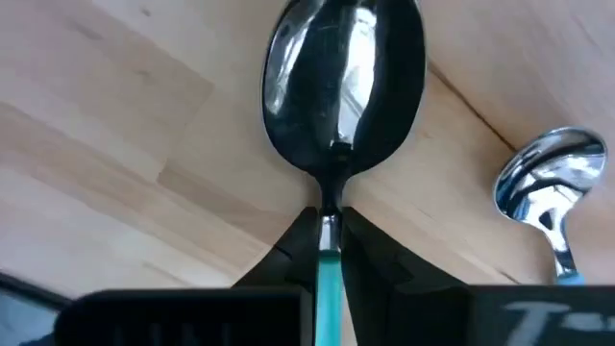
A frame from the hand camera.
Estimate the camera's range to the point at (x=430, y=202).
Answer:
It's about 4 inches away.
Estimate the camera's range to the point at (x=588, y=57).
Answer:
It's about 3 inches away.
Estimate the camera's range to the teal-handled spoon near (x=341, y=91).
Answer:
It's about 3 inches away.
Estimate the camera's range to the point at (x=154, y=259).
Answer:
It's about 5 inches away.
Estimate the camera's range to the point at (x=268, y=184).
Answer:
It's about 4 inches away.
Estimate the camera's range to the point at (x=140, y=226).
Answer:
It's about 5 inches away.
